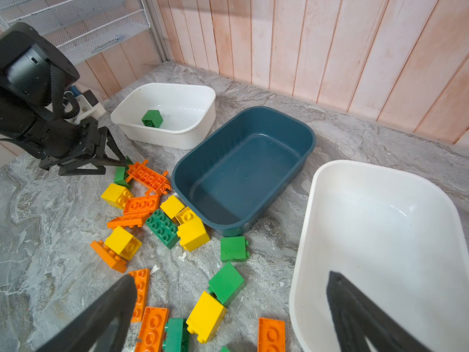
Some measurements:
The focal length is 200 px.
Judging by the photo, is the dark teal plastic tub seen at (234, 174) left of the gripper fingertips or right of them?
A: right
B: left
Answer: A: right
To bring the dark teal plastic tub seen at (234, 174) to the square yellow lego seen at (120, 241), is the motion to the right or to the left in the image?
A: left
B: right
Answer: A: left
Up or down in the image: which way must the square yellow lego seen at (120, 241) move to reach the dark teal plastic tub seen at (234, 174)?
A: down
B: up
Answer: B: up
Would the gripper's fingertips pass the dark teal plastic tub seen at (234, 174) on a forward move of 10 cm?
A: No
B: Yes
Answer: A: No
